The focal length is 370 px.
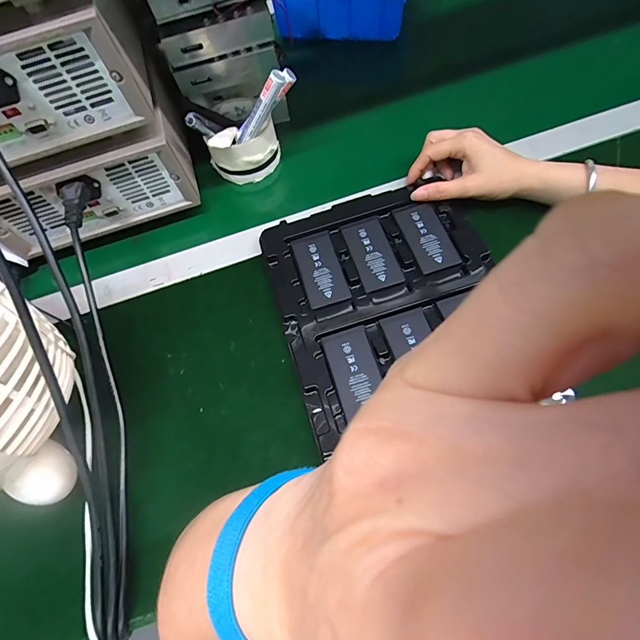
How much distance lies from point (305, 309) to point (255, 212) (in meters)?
0.201

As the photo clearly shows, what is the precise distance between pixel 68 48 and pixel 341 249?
0.274 metres

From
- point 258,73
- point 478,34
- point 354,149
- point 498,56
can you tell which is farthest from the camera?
point 498,56

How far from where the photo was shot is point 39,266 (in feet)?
1.437

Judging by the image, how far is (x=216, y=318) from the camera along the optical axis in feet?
1.294

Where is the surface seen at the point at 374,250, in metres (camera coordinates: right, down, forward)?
(0.057, -0.073, 0.393)

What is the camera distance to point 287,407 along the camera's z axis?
34.8 centimetres

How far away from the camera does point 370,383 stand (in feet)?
1.109

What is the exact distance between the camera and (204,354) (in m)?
0.378

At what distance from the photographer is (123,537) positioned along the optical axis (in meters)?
0.299

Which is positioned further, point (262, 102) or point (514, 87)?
point (514, 87)

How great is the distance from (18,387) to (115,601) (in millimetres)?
179

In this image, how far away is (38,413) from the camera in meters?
0.272

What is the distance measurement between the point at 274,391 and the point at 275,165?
0.286 m

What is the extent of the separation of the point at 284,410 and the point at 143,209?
0.278 metres

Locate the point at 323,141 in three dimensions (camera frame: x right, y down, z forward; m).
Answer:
(0.006, -0.290, 0.607)

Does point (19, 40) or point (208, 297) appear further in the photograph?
point (208, 297)

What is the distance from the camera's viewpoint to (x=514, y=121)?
3.795 ft

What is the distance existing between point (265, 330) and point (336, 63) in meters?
0.413

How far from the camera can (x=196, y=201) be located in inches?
16.89

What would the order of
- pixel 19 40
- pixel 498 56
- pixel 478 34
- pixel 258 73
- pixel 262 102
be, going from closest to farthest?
pixel 19 40, pixel 262 102, pixel 258 73, pixel 478 34, pixel 498 56

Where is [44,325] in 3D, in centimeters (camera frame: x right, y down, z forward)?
(-21.0, 0.4, 28.4)

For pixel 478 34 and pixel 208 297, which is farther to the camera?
pixel 478 34
